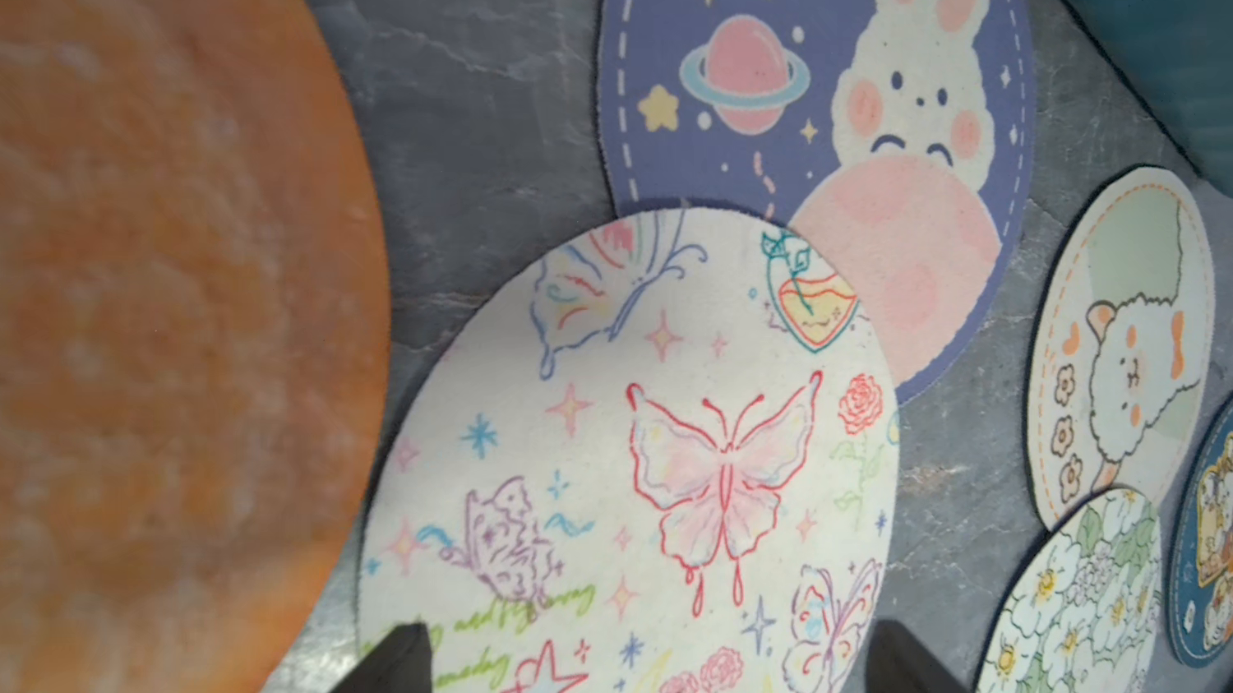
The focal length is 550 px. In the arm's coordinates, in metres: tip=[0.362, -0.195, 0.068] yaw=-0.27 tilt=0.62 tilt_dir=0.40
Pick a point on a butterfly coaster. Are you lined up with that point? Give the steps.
Butterfly coaster: at (633, 496)
Spot straight below the gripper: (534, 540)
Offset right in the image ≈ 0.028 m
Offset up in the image ≈ 0.006 m
Image right, in the arm's axes = (cos(yaw), sin(yaw)) = (cos(-0.27), sin(-0.27)) = (0.964, -0.267)
Image up, in the arm's axes = (-sin(yaw), cos(yaw)) = (0.267, 0.964)
Move = offset right × image right + offset up × image up = 0.028 × (0.964, -0.267) + 0.006 × (0.267, 0.964) = (0.029, -0.002) m
Goal = tip + move = (0.362, -0.195) + (0.029, -0.002) = (0.391, -0.197) m
Distance to move = √(0.029² + (-0.002)²) = 0.029 m
Lined up (within 0.02 m)? 0.029 ≥ 0.02, so no
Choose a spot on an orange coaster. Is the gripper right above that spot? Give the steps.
Orange coaster: at (94, 368)
Spot straight below the gripper: (534, 540)
Offset right in the image ≈ -0.077 m
Offset up in the image ≈ 0.047 m
Image right, in the arm's axes = (cos(yaw), sin(yaw)) = (cos(-0.27), sin(-0.27)) = (0.964, -0.267)
Image up, in the arm's axes = (-sin(yaw), cos(yaw)) = (0.267, 0.964)
Move = offset right × image right + offset up × image up = -0.077 × (0.964, -0.267) + 0.047 × (0.267, 0.964) = (-0.062, 0.066) m
Goal = tip + move = (0.362, -0.195) + (-0.062, 0.066) = (0.300, -0.129) m
Distance to move = √((-0.062)² + 0.066²) = 0.091 m
Lined up (within 0.02 m)? 0.091 ≥ 0.02, so no
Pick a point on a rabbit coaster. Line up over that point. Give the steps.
Rabbit coaster: at (822, 71)
Spot straight below the gripper: (534, 540)
Offset right in the image ≈ 0.086 m
Offset up in the image ≈ 0.117 m
Image right, in the arm's axes = (cos(yaw), sin(yaw)) = (cos(-0.27), sin(-0.27)) = (0.964, -0.267)
Image up, in the arm's axes = (-sin(yaw), cos(yaw)) = (0.267, 0.964)
Move = offset right × image right + offset up × image up = 0.086 × (0.964, -0.267) + 0.117 × (0.267, 0.964) = (0.114, 0.090) m
Goal = tip + move = (0.362, -0.195) + (0.114, 0.090) = (0.476, -0.105) m
Distance to move = √(0.114² + 0.090²) = 0.145 m
Already lined up (within 0.02 m)? 0.145 ≥ 0.02, so no
